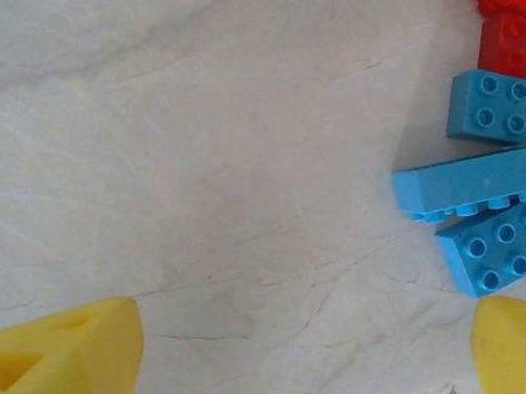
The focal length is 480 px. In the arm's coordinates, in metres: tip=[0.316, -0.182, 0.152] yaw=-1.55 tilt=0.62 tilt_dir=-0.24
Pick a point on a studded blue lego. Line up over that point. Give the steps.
Studded blue lego: pixel (494, 248)
Spot straight below the gripper: (252, 258)
Error right in the image ≈ 0.109 m
Error up in the image ≈ 0.004 m
Image right, in the arm's axes = (cos(yaw), sin(yaw)) = (cos(-1.55), sin(-1.55)) = (0.021, -1.000)
Image up, in the arm's axes = (-sin(yaw), cos(yaw)) = (1.000, 0.021)
Move = error right × image right + error up × image up = 0.109 × (0.021, -1.000) + 0.004 × (1.000, 0.021) = (0.006, -0.109) m
New position = tip + move = (0.316, -0.182) + (0.006, -0.109) = (0.322, -0.291) m
Length of the move = √(0.006² + (-0.109)²) = 0.109 m
Lined up already (within 0.02 m)? 0.109 ≥ 0.02, so no
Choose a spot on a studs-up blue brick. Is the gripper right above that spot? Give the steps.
Studs-up blue brick: pixel (494, 107)
Spot straight below the gripper: (252, 258)
Error right in the image ≈ 0.112 m
Error up in the image ≈ 0.070 m
Image right, in the arm's axes = (cos(yaw), sin(yaw)) = (cos(-1.55), sin(-1.55)) = (0.021, -1.000)
Image up, in the arm's axes = (-sin(yaw), cos(yaw)) = (1.000, 0.021)
Move = error right × image right + error up × image up = 0.112 × (0.021, -1.000) + 0.070 × (1.000, 0.021) = (0.072, -0.111) m
New position = tip + move = (0.316, -0.182) + (0.072, -0.111) = (0.388, -0.293) m
Length of the move = √(0.072² + (-0.111)²) = 0.132 m
Lined up (within 0.02 m)? 0.132 ≥ 0.02, so no
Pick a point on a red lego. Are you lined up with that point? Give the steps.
Red lego: pixel (519, 47)
Spot straight below the gripper: (252, 258)
Error right in the image ≈ 0.127 m
Error up in the image ≈ 0.100 m
Image right, in the arm's axes = (cos(yaw), sin(yaw)) = (cos(-1.55), sin(-1.55)) = (0.021, -1.000)
Image up, in the arm's axes = (-sin(yaw), cos(yaw)) = (1.000, 0.021)
Move = error right × image right + error up × image up = 0.127 × (0.021, -1.000) + 0.100 × (1.000, 0.021) = (0.103, -0.125) m
New position = tip + move = (0.316, -0.182) + (0.103, -0.125) = (0.419, -0.307) m
Length of the move = √(0.103² + (-0.125)²) = 0.162 m
Lined up (within 0.02 m)? 0.162 ≥ 0.02, so no
